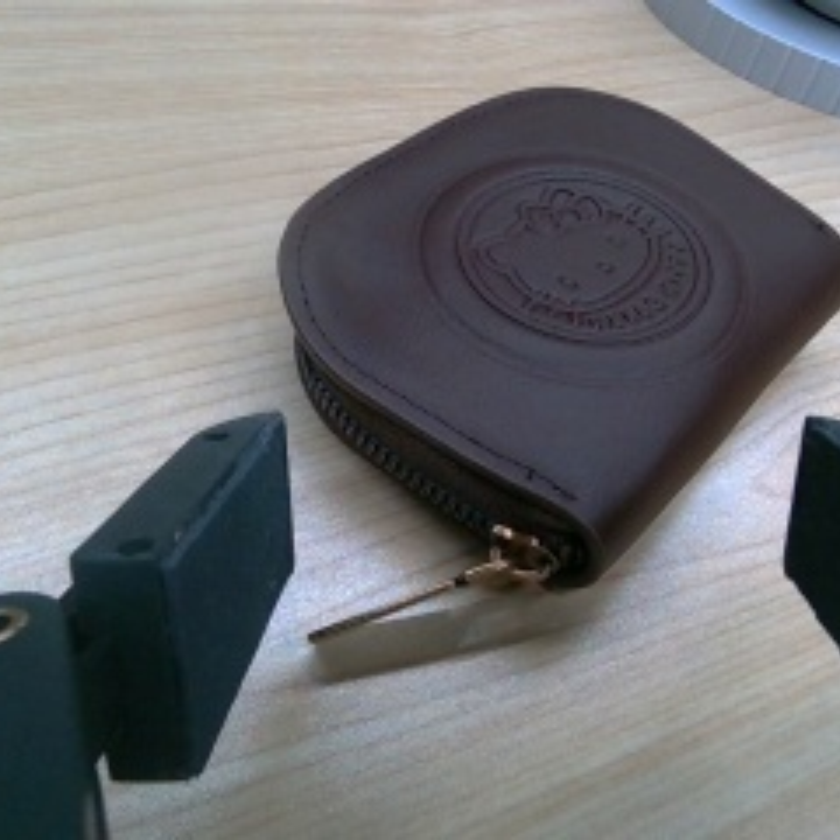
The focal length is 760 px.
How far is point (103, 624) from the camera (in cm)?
6.7
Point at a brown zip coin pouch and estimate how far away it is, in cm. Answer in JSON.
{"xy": [565, 285], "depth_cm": 13.9}
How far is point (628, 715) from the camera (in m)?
0.120
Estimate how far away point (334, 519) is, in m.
0.133
